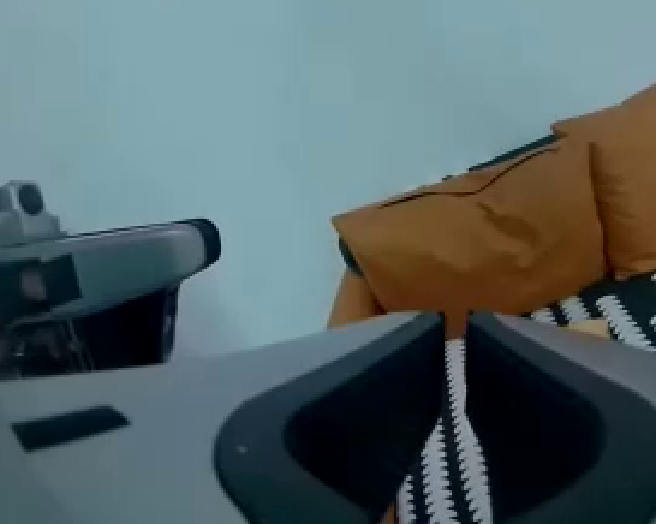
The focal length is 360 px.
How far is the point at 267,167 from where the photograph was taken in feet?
2.926

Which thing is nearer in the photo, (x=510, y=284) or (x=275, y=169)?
(x=510, y=284)

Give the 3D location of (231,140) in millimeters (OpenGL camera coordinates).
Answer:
(-241, 276, -878)

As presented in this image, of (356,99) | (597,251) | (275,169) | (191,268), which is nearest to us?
(191,268)

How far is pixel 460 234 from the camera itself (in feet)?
2.085

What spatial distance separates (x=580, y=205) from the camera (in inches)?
21.62

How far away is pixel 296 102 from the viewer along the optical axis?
30.94 inches

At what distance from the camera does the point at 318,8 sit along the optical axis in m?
0.658

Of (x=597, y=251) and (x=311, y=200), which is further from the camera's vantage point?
(x=311, y=200)

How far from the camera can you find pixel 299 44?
2.335 feet

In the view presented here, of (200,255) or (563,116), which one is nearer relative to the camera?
(200,255)

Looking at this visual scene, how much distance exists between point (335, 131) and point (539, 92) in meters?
0.477

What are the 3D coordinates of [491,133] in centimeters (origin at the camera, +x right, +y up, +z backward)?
(35.4, 27.5, -71.3)

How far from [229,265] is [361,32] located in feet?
2.353

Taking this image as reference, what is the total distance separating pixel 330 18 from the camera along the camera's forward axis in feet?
2.178

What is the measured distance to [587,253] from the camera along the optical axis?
595 mm

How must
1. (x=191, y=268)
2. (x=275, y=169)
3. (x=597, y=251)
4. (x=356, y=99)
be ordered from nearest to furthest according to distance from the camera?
(x=191, y=268) < (x=597, y=251) < (x=356, y=99) < (x=275, y=169)

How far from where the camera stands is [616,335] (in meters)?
0.535

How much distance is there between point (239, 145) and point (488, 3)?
66.6cm

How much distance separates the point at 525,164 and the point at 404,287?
0.331 metres

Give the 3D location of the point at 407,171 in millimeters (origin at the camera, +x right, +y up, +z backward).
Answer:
(176, 203, -814)

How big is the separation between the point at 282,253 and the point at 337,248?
152 millimetres

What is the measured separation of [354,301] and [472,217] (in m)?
0.343
